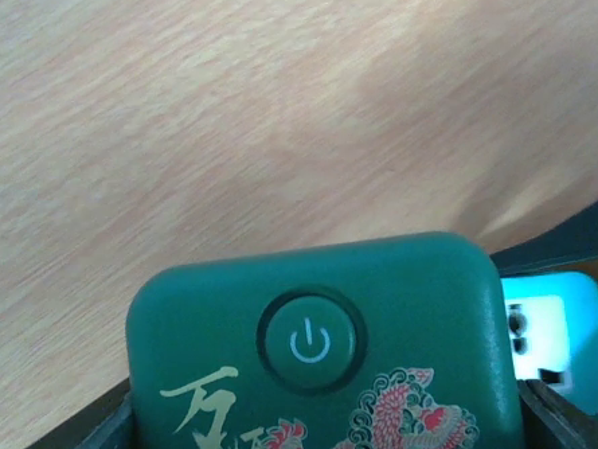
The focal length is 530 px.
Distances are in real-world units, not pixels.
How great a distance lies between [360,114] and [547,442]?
0.529 ft

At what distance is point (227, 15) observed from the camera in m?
0.217

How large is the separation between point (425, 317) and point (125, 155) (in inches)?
6.70

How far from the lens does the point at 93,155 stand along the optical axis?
0.214 meters

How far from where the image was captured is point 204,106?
0.703 ft

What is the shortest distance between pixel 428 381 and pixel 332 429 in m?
0.015

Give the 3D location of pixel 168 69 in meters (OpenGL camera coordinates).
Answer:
(-0.052, 0.063, -0.216)

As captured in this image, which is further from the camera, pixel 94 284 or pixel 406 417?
pixel 94 284

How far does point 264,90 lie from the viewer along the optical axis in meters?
0.214

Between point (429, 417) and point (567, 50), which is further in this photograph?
point (567, 50)

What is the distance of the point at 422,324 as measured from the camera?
0.072 metres

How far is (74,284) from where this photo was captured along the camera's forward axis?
21.0 cm

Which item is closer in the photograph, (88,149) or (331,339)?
(331,339)

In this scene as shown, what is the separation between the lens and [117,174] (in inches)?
8.38

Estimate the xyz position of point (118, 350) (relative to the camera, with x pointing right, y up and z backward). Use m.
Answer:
(-0.069, -0.048, -0.208)

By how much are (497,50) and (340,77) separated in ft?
0.220

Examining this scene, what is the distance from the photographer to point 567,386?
0.171 metres

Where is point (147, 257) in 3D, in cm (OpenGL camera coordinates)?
(-5.9, -1.3, -21.0)

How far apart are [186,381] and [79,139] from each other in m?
0.165

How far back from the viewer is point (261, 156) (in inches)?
8.35

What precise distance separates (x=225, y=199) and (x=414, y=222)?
0.076m
